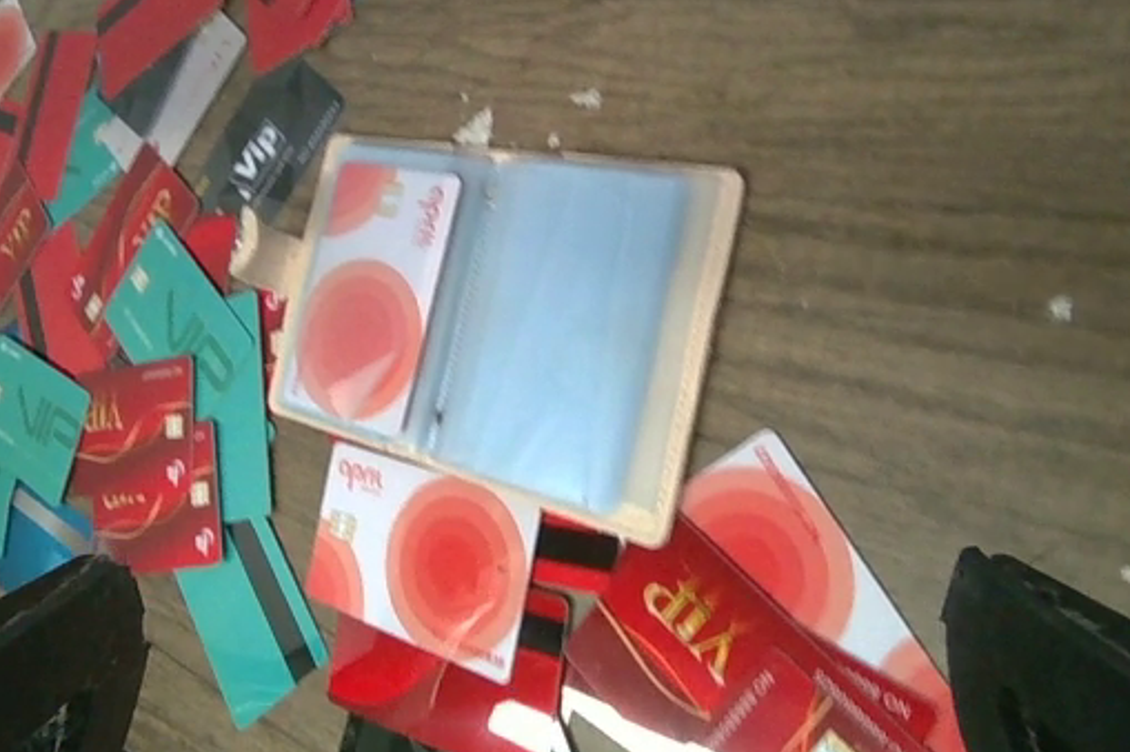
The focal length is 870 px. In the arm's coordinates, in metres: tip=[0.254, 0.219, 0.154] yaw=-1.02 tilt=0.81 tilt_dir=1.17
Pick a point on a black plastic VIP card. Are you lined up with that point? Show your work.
Black plastic VIP card: pixel (289, 114)
Where the gripper would land, going straight down: (842, 533)
Offset right in the image ≈ -0.198 m
Offset up in the image ≈ 0.152 m
Image right, in the arm's axes = (cos(yaw), sin(yaw)) = (cos(-1.02), sin(-1.02)) = (0.523, -0.852)
Image up, in the arm's axes = (-sin(yaw), cos(yaw)) = (0.852, 0.523)
Move = offset right * image right + offset up * image up = -0.198 * (0.523, -0.852) + 0.152 * (0.852, 0.523) = (0.026, 0.248) m
Goal = tip + move = (0.254, 0.219) + (0.026, 0.248) = (0.280, 0.467) m
Length of the move = sqrt(0.026^2 + 0.248^2) = 0.249 m
Lined up (within 0.02 m)? 0.249 >= 0.02, so no
